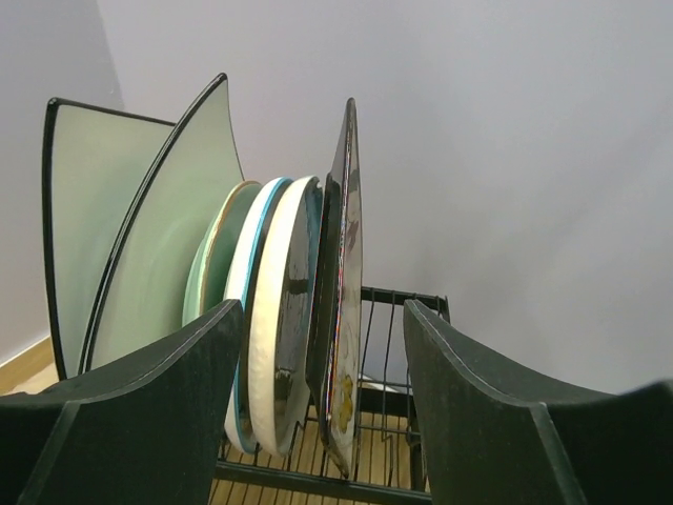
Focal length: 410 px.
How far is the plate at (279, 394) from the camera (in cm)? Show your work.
Actual size: about 16.9 cm
Opposite edges: (273, 454), (291, 184)
Size in pixels = sqrt((291 - 273)^2 + (454 - 184)^2) = 271 px
Depth = focal length * actual size / size in pixels = 410 * 16.9 / 271 = 25.6 cm
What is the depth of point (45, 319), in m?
0.653
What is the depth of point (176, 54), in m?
0.557
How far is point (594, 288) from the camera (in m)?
0.466
